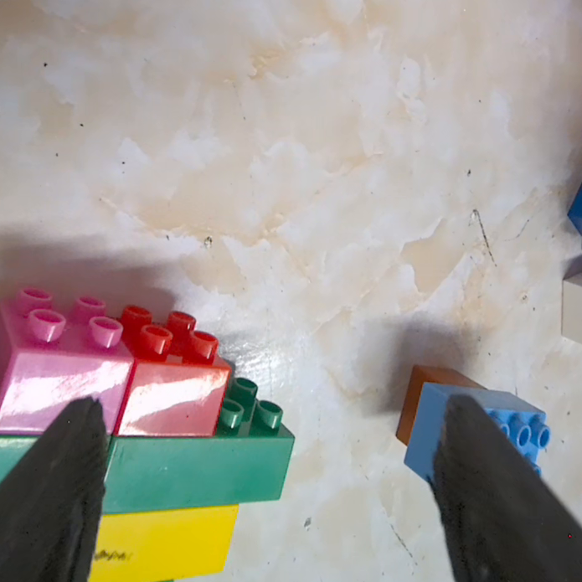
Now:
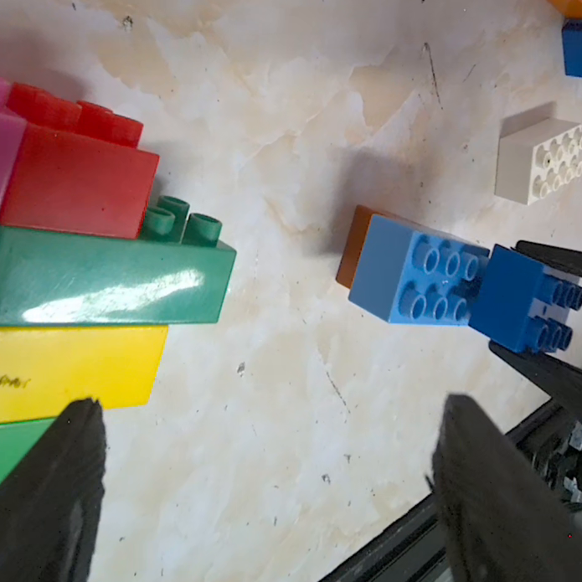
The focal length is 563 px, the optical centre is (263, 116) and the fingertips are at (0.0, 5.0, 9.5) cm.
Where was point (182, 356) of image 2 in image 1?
[255, 514]
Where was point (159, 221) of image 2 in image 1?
[231, 417]
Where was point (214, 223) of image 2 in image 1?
[276, 411]
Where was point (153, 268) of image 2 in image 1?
[226, 458]
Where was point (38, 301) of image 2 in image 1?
[140, 492]
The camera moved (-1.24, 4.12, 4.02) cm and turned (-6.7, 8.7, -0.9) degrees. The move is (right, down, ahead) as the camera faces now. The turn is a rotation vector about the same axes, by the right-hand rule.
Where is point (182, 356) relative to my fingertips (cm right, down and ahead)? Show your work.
Match in image 1: (255, 514)
Lens distortion: small, but non-square pixels can throw off triangulation
Depth ≈ 18.5 cm
Right of the camera ≈ -2.7 cm
Down from the camera ≈ 7.4 cm
From the fingertips = (right, down, depth) - fingertips = (-2.7, 7.4, 18.5) - (0.0, 5.0, 9.5) = (-2.7, 2.4, 9.0) cm
Is that point where the fingertips would close? no
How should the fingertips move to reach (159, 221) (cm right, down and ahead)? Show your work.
Match in image 1: (231, 417)
Lens distortion: small, but non-square pixels can throw off triangulation
Depth ≈ 13.5 cm
Right of the camera = (x - centre x) * depth / focal length = (159 - 263) * 13.5 / 563 = -2.5 cm
Down from the camera = (y - centre y) * depth / focal length = (221 - 116) * 13.5 / 563 = 2.5 cm
From the fingertips = (right, down, depth) - fingertips = (-2.5, 2.5, 13.5) - (0.0, 5.0, 9.5) = (-2.5, -2.5, 4.0) cm
Is that point where the fingertips would close? no
